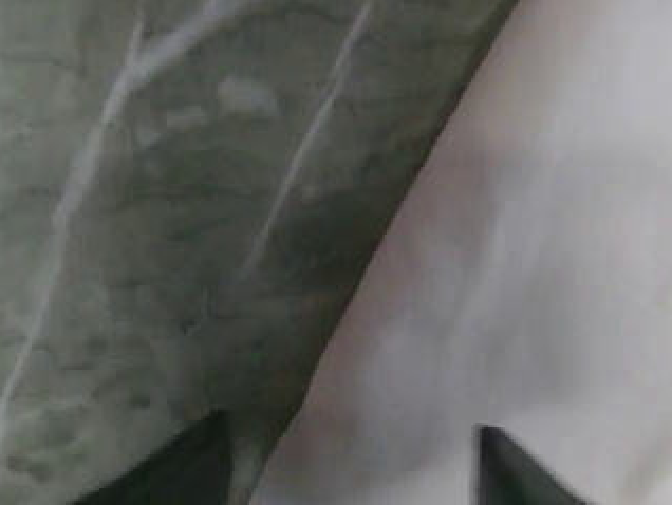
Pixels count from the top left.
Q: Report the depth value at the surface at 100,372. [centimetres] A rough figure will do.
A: 15cm.
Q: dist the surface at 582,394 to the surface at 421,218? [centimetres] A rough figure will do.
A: 5cm.
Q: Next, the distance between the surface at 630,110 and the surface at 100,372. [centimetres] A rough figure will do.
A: 10cm.
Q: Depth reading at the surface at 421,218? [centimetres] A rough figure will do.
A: 15cm.
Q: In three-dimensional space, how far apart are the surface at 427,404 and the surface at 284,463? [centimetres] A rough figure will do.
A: 3cm.
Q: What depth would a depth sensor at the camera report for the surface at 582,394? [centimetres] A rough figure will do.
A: 17cm.
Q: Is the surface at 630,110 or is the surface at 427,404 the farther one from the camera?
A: The surface at 427,404.
